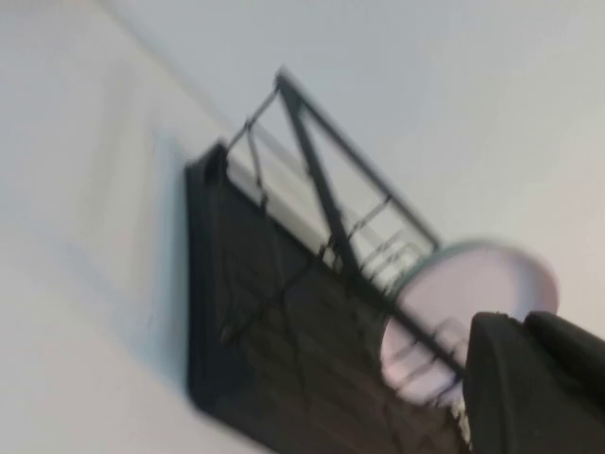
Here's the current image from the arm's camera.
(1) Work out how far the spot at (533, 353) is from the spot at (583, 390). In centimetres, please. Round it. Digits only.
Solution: 1
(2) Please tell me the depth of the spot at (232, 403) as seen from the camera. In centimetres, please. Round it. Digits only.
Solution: 34
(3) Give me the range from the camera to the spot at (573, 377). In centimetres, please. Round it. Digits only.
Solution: 9
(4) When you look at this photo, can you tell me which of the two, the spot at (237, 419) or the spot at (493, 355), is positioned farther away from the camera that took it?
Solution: spot at (237, 419)
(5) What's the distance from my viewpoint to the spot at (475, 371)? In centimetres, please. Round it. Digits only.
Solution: 11
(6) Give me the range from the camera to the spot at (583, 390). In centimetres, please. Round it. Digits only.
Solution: 9
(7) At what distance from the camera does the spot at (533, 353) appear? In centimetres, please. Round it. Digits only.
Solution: 10
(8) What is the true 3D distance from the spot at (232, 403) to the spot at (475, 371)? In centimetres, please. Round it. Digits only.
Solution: 26
